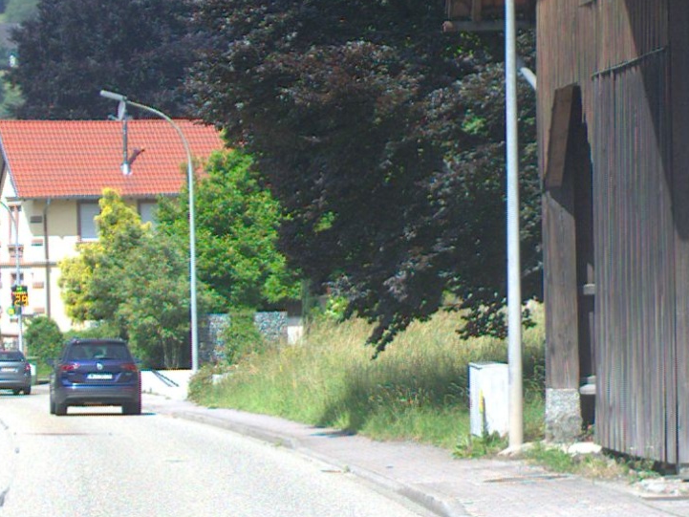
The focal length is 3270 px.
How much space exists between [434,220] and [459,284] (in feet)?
5.66

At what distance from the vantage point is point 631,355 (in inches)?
1208

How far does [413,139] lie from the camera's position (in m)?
41.2

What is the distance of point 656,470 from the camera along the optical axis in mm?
28876

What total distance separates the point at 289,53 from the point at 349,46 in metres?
0.97

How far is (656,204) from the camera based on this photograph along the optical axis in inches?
1146

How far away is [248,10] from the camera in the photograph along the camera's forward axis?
4200 cm

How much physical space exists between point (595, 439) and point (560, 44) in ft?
21.9

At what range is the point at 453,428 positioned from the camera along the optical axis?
4067cm

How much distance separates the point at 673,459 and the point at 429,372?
59.3ft

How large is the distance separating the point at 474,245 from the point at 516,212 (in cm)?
117

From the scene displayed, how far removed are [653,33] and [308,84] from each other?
42.5 ft

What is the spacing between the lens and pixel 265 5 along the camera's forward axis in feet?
137

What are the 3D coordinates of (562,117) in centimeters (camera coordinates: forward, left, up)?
(4051, -268, 173)

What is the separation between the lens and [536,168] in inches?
1591

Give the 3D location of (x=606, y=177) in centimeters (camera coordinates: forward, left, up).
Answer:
(3502, -279, 85)

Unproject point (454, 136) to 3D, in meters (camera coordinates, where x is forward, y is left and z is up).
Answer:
(40.58, -1.36, 1.50)

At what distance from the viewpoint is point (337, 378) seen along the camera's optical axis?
183ft
